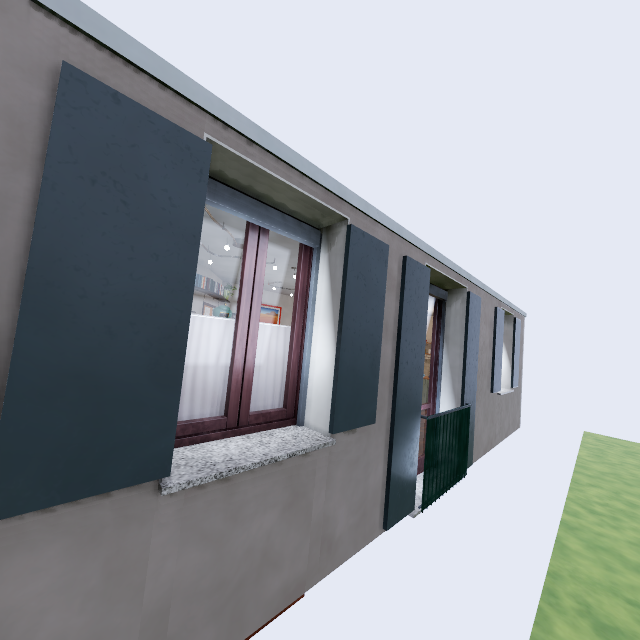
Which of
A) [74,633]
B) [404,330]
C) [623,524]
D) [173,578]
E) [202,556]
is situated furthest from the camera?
[623,524]

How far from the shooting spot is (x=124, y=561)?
1.131 meters

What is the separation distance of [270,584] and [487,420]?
4.497 meters

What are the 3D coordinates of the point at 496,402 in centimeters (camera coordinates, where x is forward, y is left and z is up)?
(515.1, -335.4, -156.8)

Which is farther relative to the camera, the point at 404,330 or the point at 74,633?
the point at 404,330

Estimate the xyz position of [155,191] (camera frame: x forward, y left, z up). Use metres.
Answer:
(1.145, 0.695, 0.543)

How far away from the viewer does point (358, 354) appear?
2119 millimetres

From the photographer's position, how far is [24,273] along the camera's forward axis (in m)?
0.923

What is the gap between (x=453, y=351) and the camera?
397.4cm

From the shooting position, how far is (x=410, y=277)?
2.674 m

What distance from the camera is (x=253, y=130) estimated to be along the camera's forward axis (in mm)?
1493

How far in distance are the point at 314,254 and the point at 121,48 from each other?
1.492 meters

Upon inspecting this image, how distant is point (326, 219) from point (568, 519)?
64.841 ft

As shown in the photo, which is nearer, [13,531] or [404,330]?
[13,531]

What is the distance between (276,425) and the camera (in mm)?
2052

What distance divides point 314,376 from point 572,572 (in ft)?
49.742

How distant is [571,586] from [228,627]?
14357mm

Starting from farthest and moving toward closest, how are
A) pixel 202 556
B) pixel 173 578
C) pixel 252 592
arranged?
pixel 252 592 > pixel 202 556 > pixel 173 578

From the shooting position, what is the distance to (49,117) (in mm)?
959

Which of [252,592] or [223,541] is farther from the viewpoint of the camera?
[252,592]

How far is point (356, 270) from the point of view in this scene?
208.7cm

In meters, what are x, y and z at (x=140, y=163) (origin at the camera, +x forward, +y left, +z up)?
(1.107, 0.733, 0.639)

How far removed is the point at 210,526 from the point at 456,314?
384.6cm
